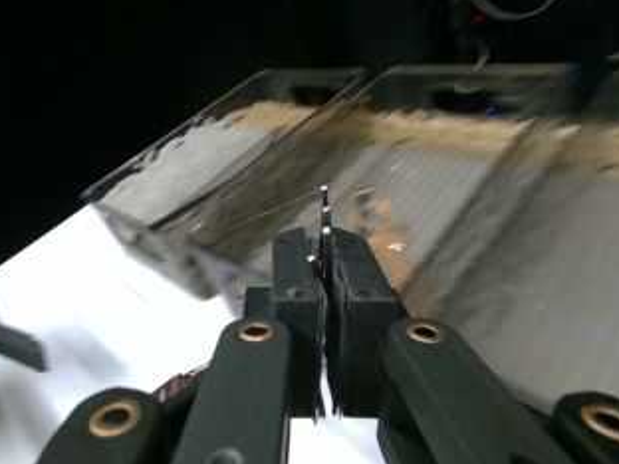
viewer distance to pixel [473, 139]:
40 centimeters
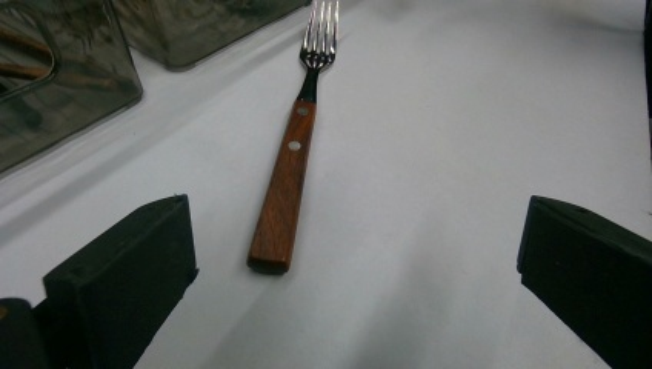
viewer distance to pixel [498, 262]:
15 centimeters
